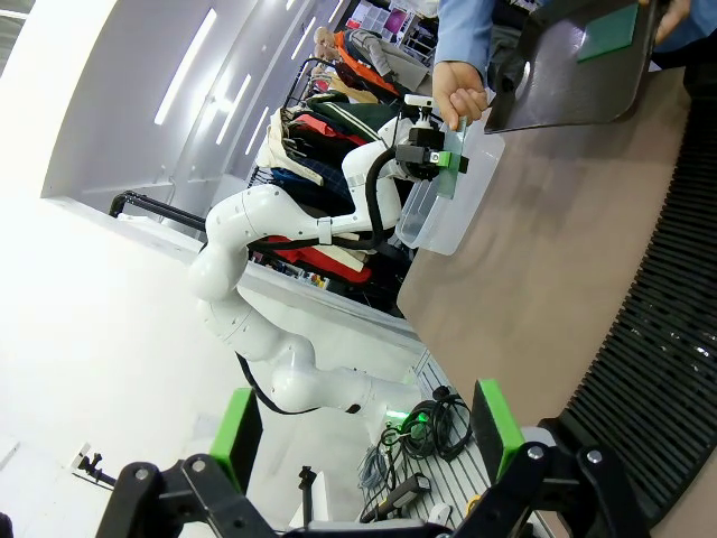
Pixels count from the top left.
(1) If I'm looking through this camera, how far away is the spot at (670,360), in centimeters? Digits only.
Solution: 29.0
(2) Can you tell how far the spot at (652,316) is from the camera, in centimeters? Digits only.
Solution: 32.8
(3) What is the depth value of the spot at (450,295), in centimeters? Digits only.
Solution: 83.0
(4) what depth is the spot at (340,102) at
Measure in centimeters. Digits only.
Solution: 193.7
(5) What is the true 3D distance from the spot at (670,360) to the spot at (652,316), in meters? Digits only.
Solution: 0.054
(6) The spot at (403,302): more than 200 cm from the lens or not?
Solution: No.
